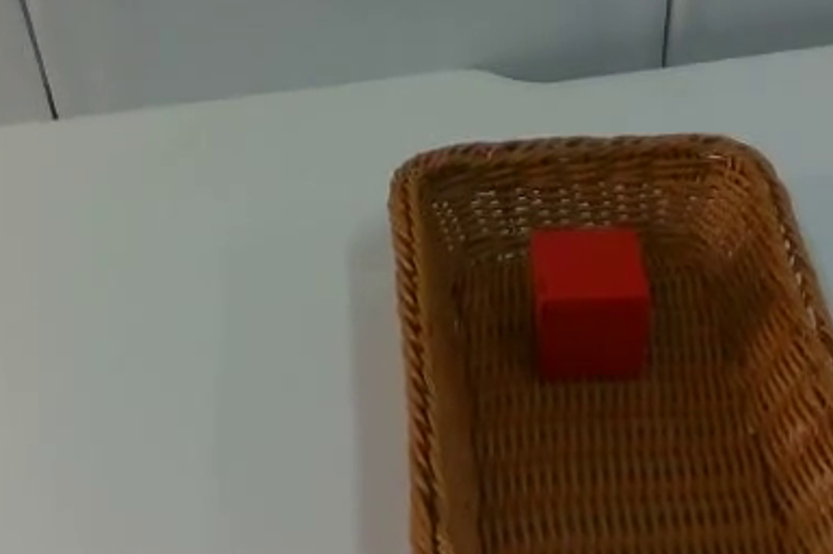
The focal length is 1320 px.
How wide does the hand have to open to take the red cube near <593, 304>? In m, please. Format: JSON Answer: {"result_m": 0.051}
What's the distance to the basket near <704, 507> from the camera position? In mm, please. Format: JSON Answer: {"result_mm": 570}
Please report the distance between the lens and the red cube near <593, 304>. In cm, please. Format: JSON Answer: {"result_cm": 59.6}
